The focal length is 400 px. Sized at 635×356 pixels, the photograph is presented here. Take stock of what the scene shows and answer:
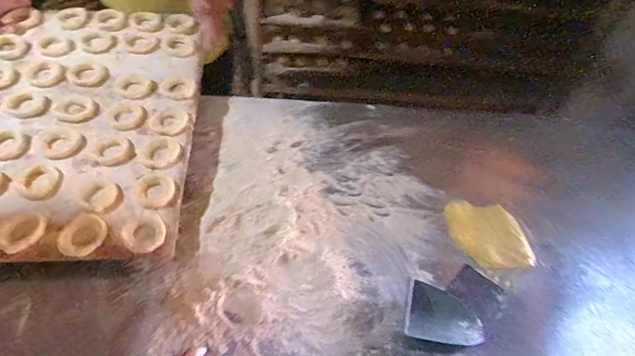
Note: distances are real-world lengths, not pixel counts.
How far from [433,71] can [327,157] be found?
1.101 metres

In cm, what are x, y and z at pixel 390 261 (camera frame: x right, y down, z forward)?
(12.1, 13.9, 66.7)

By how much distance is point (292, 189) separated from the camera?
72.5 cm

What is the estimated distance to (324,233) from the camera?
68.0 cm

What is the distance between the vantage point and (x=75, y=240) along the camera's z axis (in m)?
0.610

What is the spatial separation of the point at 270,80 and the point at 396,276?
55.21 inches

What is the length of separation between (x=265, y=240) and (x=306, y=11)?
132.8 centimetres

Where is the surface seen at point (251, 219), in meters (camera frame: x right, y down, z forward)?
(-0.110, 0.070, 0.682)

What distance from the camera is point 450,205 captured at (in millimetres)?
740

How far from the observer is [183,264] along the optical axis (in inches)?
24.87

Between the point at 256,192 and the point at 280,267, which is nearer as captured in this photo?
the point at 280,267

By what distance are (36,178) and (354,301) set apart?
0.537 m

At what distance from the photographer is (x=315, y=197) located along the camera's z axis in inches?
28.58

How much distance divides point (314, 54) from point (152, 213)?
1.374 m

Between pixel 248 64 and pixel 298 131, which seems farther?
pixel 248 64

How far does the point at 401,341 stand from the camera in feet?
1.920

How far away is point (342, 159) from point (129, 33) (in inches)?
21.14

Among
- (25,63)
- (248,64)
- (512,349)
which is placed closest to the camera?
(512,349)

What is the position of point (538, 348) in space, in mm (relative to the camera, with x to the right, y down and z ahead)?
(327, 253, 593)

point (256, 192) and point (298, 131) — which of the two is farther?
point (298, 131)

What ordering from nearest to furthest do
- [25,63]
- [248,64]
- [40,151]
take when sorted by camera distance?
1. [40,151]
2. [25,63]
3. [248,64]

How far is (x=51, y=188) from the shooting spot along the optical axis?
2.124ft

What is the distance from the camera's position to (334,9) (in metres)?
1.695
